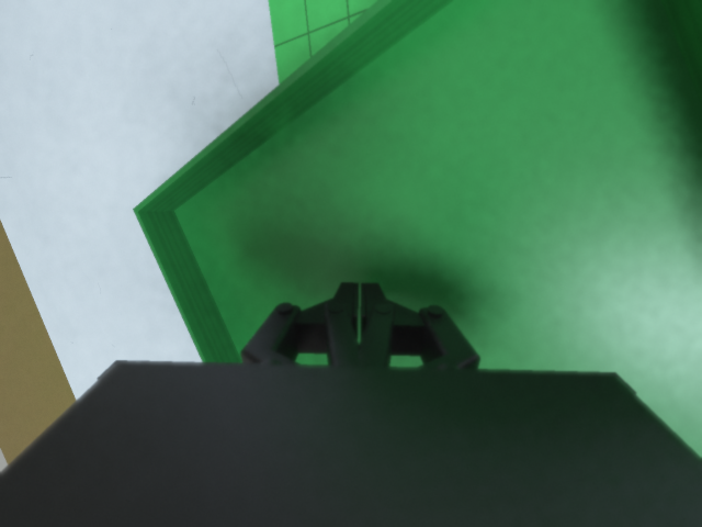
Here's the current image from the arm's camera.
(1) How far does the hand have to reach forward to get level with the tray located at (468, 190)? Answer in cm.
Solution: About 0.7 centimetres
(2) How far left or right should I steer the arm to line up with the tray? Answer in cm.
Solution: Right 3.6 centimetres
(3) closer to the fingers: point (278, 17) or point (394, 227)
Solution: Point (394, 227)
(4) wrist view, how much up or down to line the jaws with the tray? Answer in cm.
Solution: Up 3.8 centimetres
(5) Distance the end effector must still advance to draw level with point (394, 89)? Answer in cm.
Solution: About 2.4 centimetres
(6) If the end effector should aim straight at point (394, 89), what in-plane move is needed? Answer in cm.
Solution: Right 1.1 centimetres, up 6.8 centimetres
